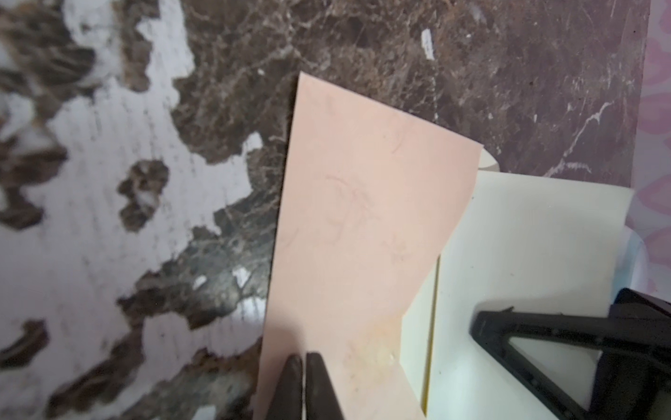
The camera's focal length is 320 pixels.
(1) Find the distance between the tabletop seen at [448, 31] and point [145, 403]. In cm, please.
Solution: 15.4
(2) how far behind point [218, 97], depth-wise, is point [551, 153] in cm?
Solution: 16.5
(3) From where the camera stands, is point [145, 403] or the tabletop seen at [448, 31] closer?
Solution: point [145, 403]
